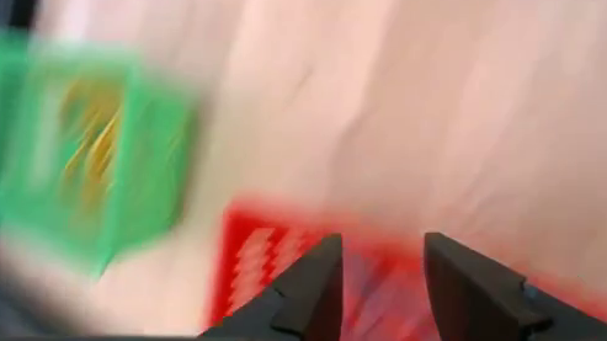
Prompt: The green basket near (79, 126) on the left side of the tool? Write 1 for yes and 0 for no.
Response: 1

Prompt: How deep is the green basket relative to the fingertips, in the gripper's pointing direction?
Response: approx. 18.9 cm

